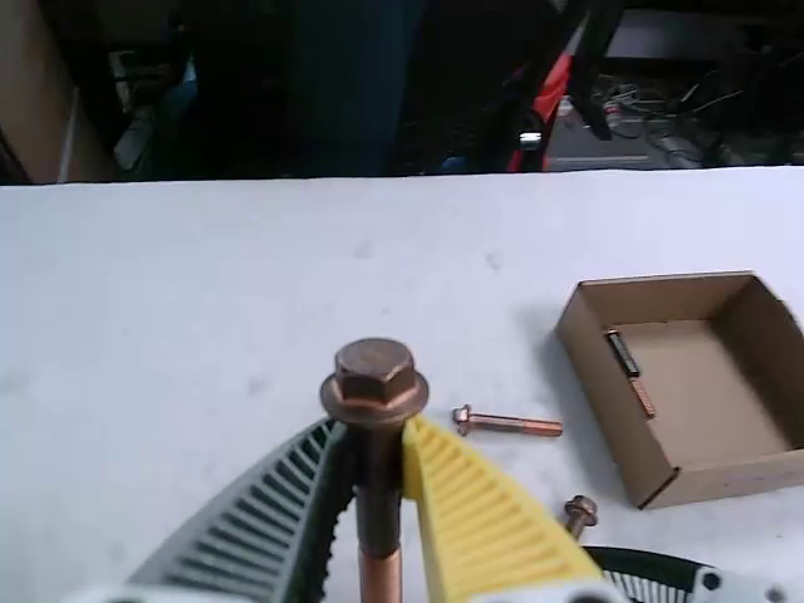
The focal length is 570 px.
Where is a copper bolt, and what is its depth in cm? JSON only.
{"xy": [467, 420], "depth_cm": 36.3}
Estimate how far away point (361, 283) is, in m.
0.452
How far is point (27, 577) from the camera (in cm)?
28.8
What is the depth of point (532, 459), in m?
0.365
